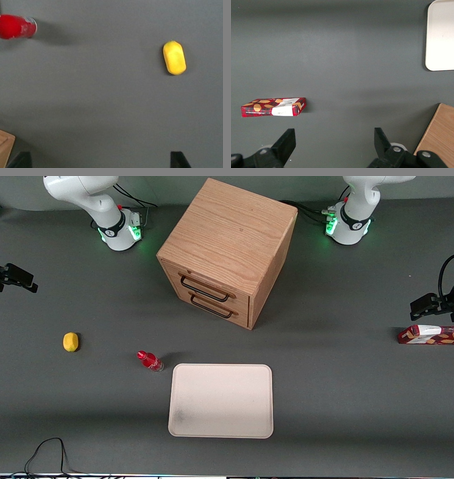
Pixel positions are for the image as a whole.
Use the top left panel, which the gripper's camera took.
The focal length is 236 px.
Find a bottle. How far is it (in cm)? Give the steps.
Position in the image: (7, 26)
Endpoints: (7, 14), (7, 39)
Apparent span = 39 − 14 = 25 px
True span ≈ 5.0 cm
Distance from the camera = focal length × true span / apparent span = 236 × 5.0 / 25 = 47.2 cm
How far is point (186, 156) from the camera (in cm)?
65.7
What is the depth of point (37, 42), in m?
0.599
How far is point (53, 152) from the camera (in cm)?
66.0
